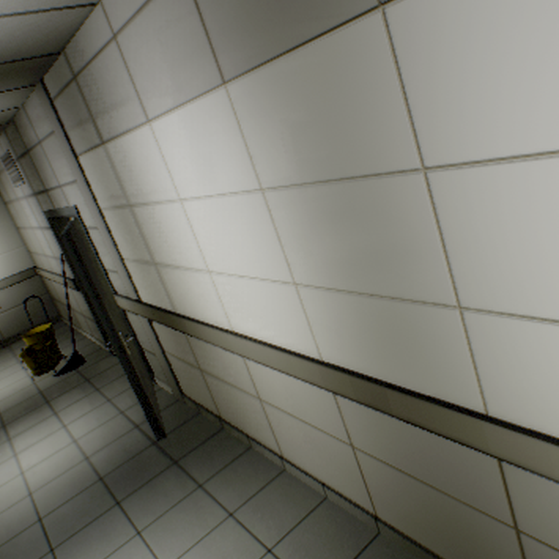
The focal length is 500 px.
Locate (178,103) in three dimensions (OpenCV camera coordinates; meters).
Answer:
(-0.52, -0.94, 2.68)

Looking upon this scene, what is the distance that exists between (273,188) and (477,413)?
128 centimetres

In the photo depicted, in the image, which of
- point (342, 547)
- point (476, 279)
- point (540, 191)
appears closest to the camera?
point (540, 191)

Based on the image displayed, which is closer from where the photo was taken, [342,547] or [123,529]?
[342,547]

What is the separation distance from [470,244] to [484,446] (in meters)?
0.81

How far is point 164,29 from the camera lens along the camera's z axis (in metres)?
2.46

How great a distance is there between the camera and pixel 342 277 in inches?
86.0

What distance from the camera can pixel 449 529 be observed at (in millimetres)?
2403

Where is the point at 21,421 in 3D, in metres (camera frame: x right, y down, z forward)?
(-3.02, 1.66, 6.49)

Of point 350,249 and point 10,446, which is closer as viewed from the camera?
point 350,249

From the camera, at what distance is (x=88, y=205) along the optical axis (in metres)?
4.98

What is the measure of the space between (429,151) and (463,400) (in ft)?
3.21

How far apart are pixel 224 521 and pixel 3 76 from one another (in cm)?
359

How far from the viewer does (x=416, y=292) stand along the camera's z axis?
1.84 m

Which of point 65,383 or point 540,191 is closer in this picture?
point 540,191

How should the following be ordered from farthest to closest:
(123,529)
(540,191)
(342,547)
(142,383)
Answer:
(142,383) → (123,529) → (342,547) → (540,191)

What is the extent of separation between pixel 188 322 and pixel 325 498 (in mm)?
1632

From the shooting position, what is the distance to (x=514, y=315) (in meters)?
1.52

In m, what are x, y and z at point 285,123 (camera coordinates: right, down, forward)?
(0.03, -0.64, 2.02)

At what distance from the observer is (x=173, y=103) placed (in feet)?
8.93

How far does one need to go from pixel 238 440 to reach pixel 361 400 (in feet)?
7.39

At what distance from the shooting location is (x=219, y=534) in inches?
137

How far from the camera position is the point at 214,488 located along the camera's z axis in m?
3.94
